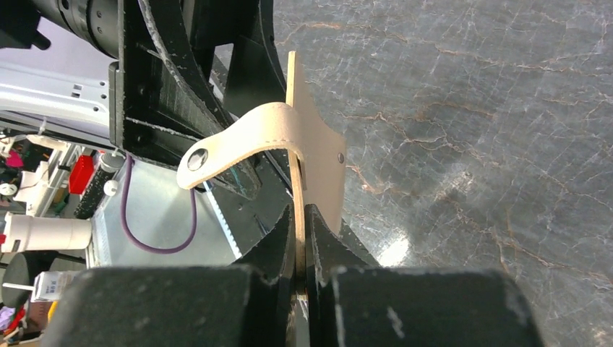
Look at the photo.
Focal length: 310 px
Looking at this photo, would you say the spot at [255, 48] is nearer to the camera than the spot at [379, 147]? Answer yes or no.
Yes.
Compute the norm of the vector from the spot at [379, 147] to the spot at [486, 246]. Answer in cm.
About 14.0 cm.
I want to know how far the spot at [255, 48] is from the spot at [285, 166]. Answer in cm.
About 22.9 cm.
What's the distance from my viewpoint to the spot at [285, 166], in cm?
About 43.0 cm.
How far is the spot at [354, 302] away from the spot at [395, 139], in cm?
About 31.7 cm.
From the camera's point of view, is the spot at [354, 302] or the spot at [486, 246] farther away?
The spot at [486, 246].
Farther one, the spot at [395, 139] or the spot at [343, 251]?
The spot at [395, 139].
